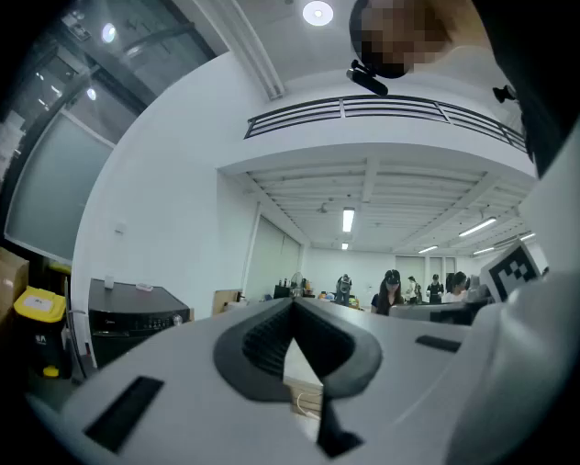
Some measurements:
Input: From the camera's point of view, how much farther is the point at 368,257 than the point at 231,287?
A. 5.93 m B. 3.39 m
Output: B. 3.39 m
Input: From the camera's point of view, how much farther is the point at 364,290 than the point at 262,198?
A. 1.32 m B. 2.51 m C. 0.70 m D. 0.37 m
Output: B. 2.51 m
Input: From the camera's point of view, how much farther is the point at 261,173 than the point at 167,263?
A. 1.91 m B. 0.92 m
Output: B. 0.92 m
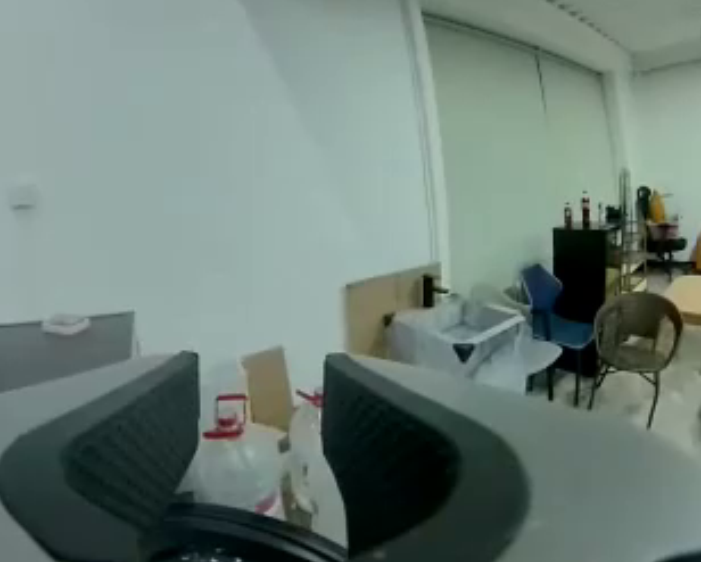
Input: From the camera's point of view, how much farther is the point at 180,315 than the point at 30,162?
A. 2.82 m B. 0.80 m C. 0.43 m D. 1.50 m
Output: C. 0.43 m
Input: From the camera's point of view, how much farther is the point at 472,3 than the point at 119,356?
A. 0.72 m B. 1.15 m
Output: B. 1.15 m
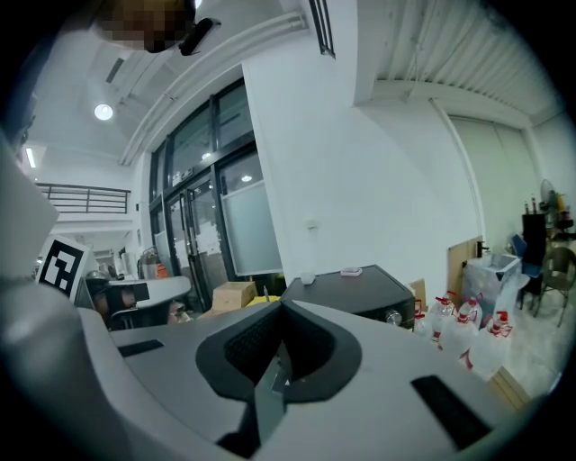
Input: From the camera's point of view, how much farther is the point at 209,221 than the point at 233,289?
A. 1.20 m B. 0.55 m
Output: B. 0.55 m
